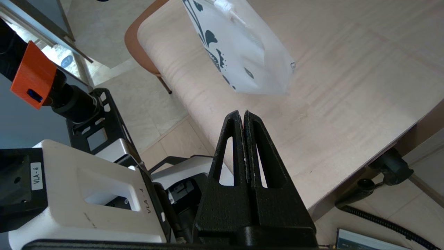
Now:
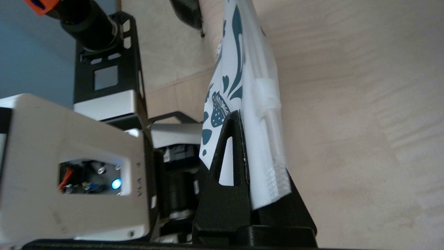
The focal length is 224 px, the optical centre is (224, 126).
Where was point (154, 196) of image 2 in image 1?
[162, 213]
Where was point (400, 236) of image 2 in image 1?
[298, 122]
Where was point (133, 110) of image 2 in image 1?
[126, 152]
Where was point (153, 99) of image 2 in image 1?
[145, 157]
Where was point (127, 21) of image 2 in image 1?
[103, 93]
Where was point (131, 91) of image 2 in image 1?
[120, 139]
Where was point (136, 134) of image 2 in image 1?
[134, 169]
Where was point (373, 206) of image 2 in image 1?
[279, 114]
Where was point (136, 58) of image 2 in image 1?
[117, 116]
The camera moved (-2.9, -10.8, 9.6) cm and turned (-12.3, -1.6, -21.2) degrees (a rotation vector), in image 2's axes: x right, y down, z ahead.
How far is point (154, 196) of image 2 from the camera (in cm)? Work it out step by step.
Match in image 1: (162, 213)
Lens distortion: small
Without the rotation = (162, 213) rotated by (12.3, 1.6, 21.2) degrees = (154, 137)
Parallax in y = 137 - 196 = -59 px
Pixels from centre = 137 - 126 = 11 px
Depth = (focal length · move down - pixels from centre · move ahead) / parallax = (224 · (-10.8) - 11 · 9.6) / (-59) = (-2419.2 - 105.6) / (-59) = -2524.8 / (-59) = 42.8 cm
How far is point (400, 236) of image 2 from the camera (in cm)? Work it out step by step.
Match in image 1: (298, 122)
Lens distortion: small
Without the rotation = (298, 122) rotated by (12.3, 1.6, 21.2) degrees = (311, 103)
Parallax in y = 103 - 236 = -133 px
Pixels from centre = 103 - 126 = -23 px
Depth = (focal length · move down - pixels from centre · move ahead) / parallax = (224 · (-10.8) - (-23) · 9.6) / (-133) = (-2419.2 - (-220.8)) / (-133) = -2198.4 / (-133) = 16.5 cm
